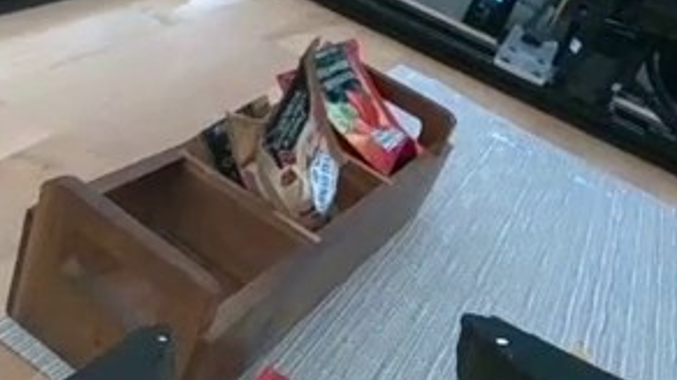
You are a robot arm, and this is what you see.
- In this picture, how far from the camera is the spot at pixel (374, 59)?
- I'd estimate 66.6 centimetres.
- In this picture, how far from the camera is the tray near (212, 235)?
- I'd estimate 30.7 centimetres.
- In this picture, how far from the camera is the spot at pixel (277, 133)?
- I'd estimate 32.6 centimetres.
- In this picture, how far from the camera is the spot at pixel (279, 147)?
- I'd estimate 32.2 centimetres.
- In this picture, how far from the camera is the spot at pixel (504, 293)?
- I'd estimate 41.9 centimetres.
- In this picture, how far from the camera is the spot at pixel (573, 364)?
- I'd estimate 8.9 centimetres.
